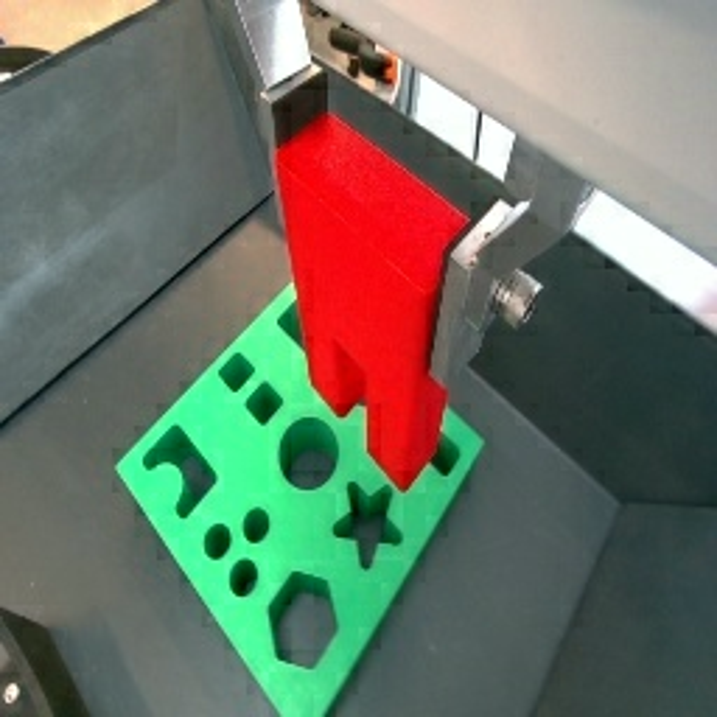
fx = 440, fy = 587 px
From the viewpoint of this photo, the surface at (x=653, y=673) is 30.9cm away.
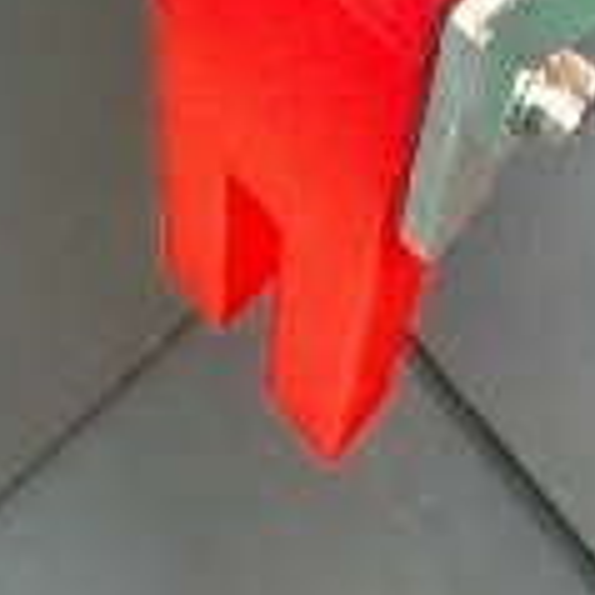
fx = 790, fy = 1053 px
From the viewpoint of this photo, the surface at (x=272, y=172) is 15.6cm away.
